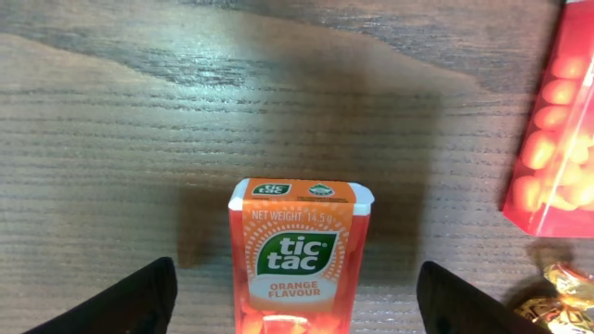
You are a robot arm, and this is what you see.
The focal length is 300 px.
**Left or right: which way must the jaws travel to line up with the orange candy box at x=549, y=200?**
right

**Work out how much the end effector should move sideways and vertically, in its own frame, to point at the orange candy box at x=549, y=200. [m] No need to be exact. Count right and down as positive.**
(0.07, -0.03)

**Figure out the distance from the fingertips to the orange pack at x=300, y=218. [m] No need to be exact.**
0.03

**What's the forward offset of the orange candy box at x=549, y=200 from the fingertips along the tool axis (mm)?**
7

